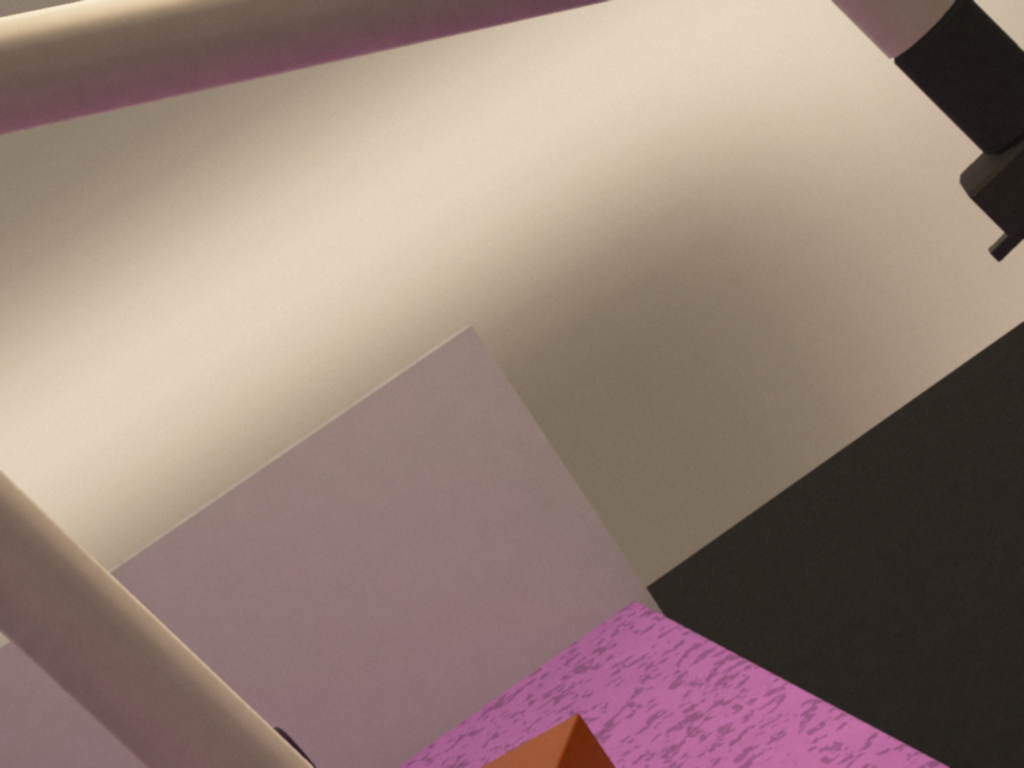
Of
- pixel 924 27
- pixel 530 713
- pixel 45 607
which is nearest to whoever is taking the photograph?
pixel 45 607

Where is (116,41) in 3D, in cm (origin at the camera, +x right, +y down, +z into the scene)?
(-14.4, -12.5, 102.3)

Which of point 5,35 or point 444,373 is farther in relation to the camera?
point 444,373

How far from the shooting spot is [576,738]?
136.0 cm

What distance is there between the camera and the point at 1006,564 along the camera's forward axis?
451.2cm

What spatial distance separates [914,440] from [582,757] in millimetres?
4281

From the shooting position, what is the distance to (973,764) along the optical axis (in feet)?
12.521

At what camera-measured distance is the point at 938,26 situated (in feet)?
3.812

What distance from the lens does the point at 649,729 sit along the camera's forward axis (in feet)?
5.211

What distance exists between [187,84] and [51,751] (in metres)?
0.859

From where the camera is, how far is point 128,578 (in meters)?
1.815

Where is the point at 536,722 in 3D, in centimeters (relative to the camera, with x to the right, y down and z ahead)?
(1.5, 21.0, 174.7)

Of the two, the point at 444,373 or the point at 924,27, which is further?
the point at 444,373

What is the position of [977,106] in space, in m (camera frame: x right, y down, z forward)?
(0.194, -0.115, 1.170)

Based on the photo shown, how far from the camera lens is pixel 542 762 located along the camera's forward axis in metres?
1.340

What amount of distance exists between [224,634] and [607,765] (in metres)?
0.508

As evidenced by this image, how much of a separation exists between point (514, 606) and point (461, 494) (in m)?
0.083

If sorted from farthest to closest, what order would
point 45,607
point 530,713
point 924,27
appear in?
1. point 530,713
2. point 924,27
3. point 45,607

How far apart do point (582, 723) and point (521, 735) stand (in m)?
0.367

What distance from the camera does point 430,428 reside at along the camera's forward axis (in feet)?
6.057

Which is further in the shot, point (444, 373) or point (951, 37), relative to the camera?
point (444, 373)

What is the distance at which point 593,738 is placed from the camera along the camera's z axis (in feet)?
4.528

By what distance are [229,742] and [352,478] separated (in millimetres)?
833
